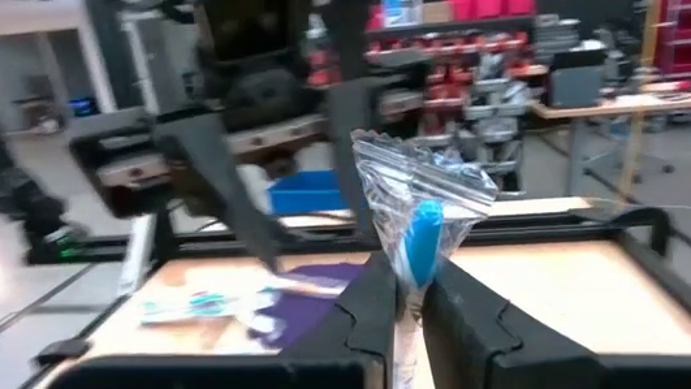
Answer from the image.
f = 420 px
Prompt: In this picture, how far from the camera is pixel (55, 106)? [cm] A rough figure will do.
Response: ~515 cm

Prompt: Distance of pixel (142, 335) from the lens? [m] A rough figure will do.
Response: ~0.54 m

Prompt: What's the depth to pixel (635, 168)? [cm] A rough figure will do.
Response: ~335 cm

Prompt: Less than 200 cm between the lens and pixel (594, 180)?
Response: no

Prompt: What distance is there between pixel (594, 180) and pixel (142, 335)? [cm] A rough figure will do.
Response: ~343 cm

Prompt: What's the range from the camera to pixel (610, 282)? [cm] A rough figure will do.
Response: ~52 cm

